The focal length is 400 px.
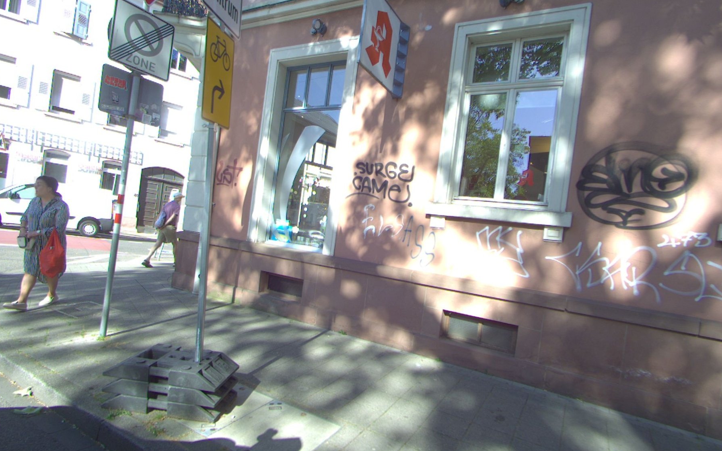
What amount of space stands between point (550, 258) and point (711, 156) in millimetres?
1485

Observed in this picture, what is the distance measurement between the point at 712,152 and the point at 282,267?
468 centimetres

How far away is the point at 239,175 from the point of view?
608 cm

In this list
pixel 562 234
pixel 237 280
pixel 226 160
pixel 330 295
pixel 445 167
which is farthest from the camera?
pixel 226 160

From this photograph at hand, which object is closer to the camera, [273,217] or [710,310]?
[710,310]

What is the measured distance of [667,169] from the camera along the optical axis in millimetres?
3505

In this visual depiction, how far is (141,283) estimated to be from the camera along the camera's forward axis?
6818 millimetres

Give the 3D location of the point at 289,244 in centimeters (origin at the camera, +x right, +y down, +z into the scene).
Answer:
(-105, 27, 578)

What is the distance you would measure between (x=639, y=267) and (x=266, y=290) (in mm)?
4456

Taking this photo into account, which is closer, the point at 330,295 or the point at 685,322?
the point at 685,322

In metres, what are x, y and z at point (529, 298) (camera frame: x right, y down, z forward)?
(1.64, 0.68, 3.86)

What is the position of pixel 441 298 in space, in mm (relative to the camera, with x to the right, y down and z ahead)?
(874, 771, 4318)

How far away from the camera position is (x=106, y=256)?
11225 mm

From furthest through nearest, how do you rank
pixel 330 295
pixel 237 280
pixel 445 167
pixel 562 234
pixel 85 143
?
pixel 85 143 → pixel 237 280 → pixel 330 295 → pixel 445 167 → pixel 562 234

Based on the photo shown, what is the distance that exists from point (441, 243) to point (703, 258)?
89.4 inches

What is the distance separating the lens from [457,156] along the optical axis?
4.54 meters

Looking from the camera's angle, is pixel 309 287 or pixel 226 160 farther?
pixel 226 160

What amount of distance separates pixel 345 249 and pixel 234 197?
2.25m

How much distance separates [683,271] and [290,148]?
510cm

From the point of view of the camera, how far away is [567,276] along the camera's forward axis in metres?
3.83

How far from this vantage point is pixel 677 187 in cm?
348

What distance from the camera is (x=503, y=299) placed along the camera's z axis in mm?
3975

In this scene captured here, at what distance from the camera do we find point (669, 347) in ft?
11.0
